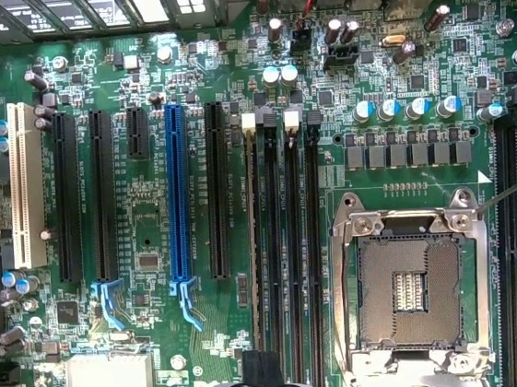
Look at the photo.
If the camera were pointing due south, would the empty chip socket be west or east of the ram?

west

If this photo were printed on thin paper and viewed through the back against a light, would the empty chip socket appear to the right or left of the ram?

left

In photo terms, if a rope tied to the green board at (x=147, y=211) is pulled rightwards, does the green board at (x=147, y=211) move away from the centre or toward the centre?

toward the centre

